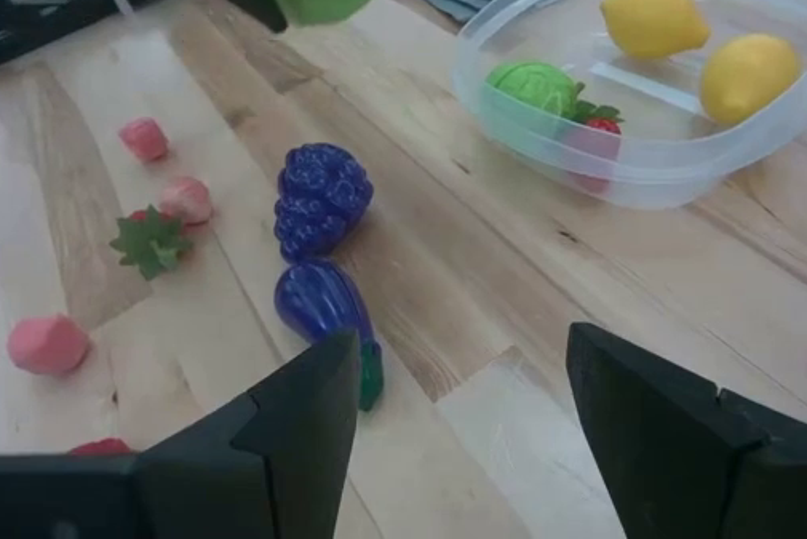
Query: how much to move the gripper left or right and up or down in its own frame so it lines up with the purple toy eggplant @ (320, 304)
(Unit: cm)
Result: 5.2 left, 4.4 down
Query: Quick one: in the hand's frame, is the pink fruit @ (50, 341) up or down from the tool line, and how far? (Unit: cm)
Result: 7.1 down
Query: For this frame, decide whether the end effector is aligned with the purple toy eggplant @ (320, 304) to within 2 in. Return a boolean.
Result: false
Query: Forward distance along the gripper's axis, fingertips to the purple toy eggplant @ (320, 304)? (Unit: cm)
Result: 10.7
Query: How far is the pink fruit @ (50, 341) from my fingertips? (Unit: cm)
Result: 23.4
